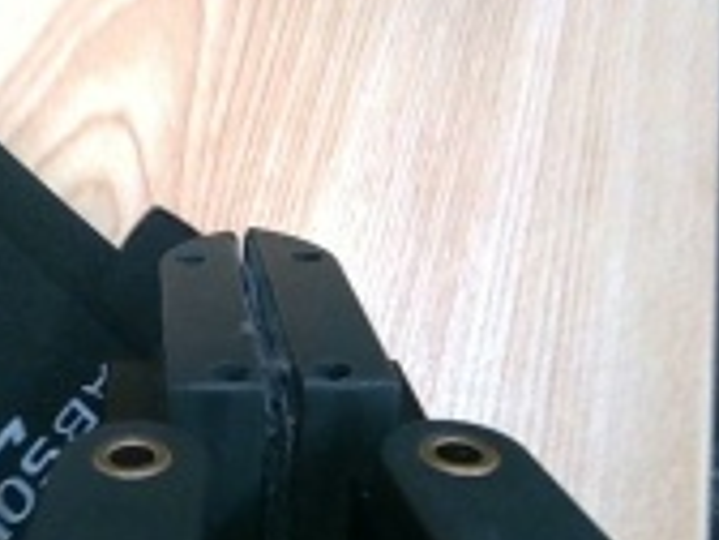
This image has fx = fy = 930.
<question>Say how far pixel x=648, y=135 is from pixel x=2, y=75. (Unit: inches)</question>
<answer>Approximately 5.3 inches</answer>
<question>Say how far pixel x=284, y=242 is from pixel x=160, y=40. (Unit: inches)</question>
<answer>Approximately 2.5 inches</answer>
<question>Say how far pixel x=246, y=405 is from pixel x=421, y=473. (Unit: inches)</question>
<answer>Approximately 0.7 inches</answer>
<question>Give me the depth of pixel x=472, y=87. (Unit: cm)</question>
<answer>Approximately 19.5 centimetres</answer>
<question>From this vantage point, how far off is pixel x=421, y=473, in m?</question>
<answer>Approximately 0.075 metres</answer>
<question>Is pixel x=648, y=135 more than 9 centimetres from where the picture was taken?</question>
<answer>Yes</answer>
